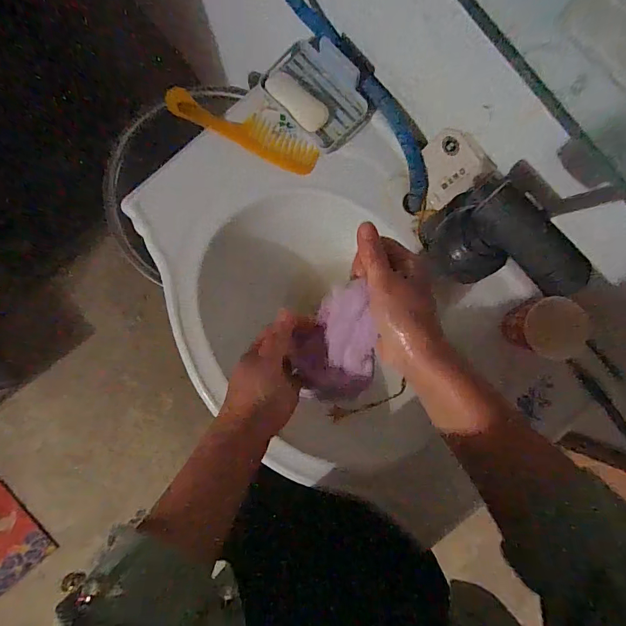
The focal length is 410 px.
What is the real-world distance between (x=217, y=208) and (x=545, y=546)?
48.5cm

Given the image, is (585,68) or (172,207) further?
(172,207)

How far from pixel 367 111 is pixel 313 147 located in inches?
3.10

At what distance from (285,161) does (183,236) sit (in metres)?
0.163

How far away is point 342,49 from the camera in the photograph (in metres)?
0.496

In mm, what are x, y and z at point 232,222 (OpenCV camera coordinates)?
(-105, -119, 530)

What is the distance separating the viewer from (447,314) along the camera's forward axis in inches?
21.36

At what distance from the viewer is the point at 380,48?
47.7cm

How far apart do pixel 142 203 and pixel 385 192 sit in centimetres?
30.8

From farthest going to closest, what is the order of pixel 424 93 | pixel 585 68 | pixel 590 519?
pixel 424 93
pixel 590 519
pixel 585 68

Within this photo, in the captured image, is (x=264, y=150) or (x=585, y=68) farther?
(x=264, y=150)

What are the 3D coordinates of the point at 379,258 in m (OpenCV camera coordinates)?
(0.056, -0.046, 0.341)

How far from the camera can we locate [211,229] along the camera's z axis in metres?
0.523

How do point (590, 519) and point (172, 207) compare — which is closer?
point (590, 519)

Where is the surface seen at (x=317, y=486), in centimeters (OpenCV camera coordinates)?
(0.6, 21.2, 49.6)

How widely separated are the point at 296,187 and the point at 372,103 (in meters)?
0.137

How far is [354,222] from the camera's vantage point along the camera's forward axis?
0.546m

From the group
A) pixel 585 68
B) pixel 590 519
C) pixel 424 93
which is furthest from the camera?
pixel 424 93

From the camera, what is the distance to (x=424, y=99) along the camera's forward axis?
47.2 cm

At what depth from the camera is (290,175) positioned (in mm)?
531

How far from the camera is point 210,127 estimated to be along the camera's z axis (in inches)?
20.50

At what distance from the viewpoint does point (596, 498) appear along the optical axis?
0.299 m

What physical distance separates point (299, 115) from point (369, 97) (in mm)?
90
